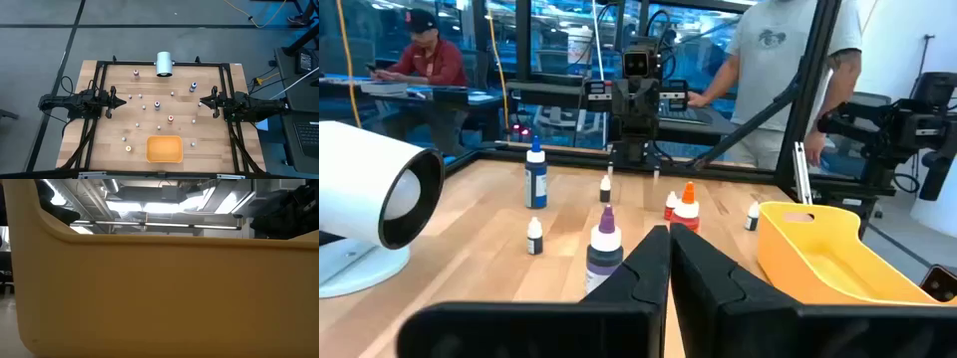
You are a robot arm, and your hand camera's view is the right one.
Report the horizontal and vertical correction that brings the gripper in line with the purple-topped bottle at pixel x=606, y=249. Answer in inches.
left by 1.6; down by 4.0

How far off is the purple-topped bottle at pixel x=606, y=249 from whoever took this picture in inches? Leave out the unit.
11.5

